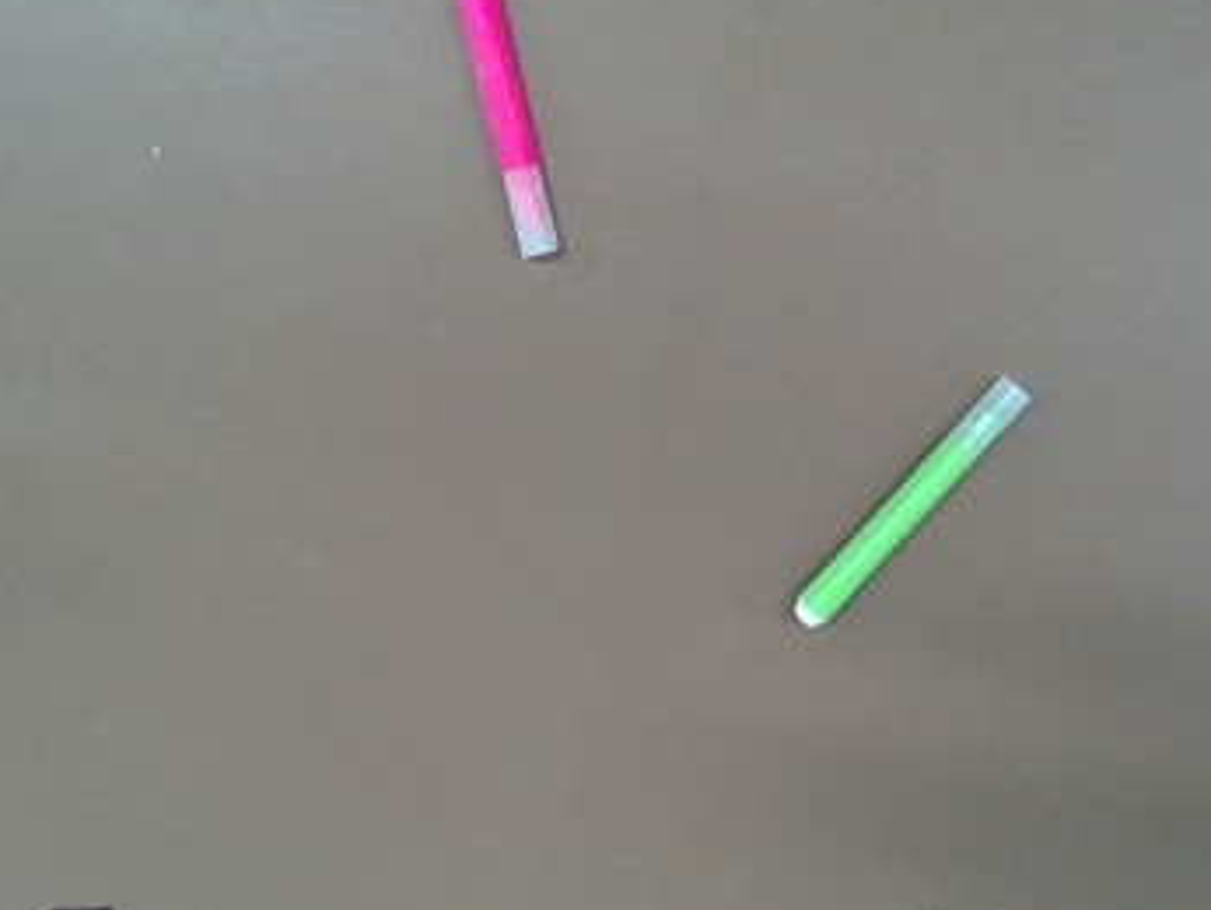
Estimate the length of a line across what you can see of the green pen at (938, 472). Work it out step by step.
Physical size ≈ 13.3 cm
Opposite edges: (801, 622), (1019, 385)
Apparent size = √((1019 − 801)² + (622 − 385)²) = 322 px
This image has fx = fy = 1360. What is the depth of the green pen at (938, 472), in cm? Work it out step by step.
Distance from the camera = focal length × physical size / apparent size = 1360 × 13.3 / 322 = 56.2 cm
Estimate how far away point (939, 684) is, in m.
0.59
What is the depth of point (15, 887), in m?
0.63
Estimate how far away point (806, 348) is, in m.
0.56
